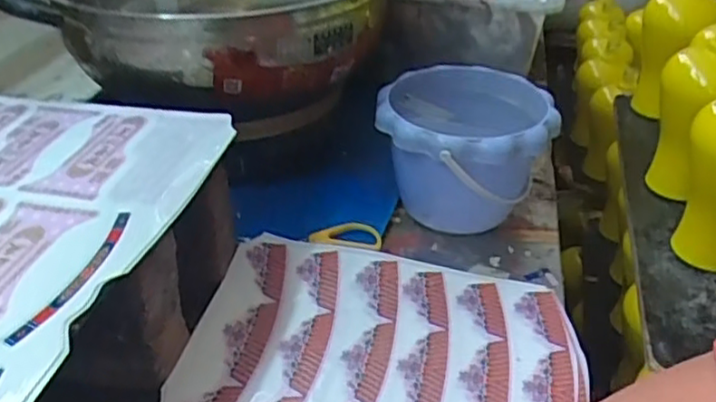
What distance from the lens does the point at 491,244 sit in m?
0.60

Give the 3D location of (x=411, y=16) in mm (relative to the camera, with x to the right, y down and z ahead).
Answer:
(62, -217, 780)

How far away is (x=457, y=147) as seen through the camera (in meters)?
0.51

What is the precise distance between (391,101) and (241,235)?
18.0cm

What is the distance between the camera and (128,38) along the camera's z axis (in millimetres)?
516

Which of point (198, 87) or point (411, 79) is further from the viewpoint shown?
point (411, 79)

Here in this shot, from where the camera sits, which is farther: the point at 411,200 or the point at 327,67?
the point at 411,200

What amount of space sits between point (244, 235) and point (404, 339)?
0.18 metres

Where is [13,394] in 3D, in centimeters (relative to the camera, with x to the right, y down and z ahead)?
(-15.5, 8.7, 29.8)

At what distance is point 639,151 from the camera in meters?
0.91

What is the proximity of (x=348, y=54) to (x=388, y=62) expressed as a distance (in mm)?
332

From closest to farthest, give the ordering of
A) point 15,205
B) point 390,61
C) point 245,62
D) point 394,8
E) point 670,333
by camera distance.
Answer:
point 15,205, point 245,62, point 670,333, point 394,8, point 390,61

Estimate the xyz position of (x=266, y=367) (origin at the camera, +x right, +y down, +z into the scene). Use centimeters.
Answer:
(-6.7, 12.1, 48.0)

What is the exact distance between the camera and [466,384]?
0.47 m

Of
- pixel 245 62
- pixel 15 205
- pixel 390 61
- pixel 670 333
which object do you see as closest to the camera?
pixel 15 205

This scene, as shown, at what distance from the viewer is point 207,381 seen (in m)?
0.46

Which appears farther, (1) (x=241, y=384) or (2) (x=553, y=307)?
(2) (x=553, y=307)

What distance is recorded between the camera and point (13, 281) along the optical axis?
0.35 meters

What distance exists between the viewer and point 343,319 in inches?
20.49

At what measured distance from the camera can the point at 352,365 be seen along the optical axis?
478 mm

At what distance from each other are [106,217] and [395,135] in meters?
0.24

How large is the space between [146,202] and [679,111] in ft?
1.97

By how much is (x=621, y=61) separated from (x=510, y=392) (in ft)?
4.13
